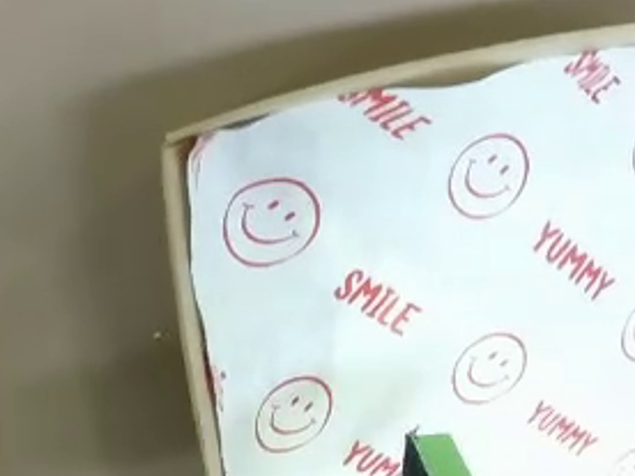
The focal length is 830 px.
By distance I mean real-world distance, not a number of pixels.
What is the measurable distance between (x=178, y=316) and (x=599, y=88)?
0.096 metres

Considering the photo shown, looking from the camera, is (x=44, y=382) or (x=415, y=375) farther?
(x=415, y=375)

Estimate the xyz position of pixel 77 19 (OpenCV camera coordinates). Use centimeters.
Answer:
(-4.0, -3.7, 13.2)

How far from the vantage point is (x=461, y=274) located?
0.171 m

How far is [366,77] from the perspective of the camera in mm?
140

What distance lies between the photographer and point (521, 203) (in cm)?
16.9

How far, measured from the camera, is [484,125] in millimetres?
160

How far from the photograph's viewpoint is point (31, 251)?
0.475ft

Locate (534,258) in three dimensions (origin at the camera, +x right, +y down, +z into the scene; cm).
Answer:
(4.7, 0.5, 17.5)

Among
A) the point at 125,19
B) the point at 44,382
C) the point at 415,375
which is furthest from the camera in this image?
the point at 415,375

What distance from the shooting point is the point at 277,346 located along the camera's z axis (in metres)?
0.165

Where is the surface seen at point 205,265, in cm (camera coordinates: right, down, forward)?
(-2.1, 0.5, 15.4)

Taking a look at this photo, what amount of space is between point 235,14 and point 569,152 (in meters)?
0.075

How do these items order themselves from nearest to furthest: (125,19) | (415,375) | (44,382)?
(125,19) < (44,382) < (415,375)

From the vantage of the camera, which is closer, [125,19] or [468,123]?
[125,19]

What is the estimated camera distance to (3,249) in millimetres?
143

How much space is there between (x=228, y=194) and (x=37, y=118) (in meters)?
0.037

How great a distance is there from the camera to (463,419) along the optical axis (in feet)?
0.608

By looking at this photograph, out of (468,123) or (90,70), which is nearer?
(90,70)

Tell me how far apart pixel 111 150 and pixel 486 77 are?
0.231ft

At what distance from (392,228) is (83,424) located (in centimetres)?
7.3

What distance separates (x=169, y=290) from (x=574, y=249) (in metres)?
0.087

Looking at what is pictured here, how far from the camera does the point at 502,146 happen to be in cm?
16.3
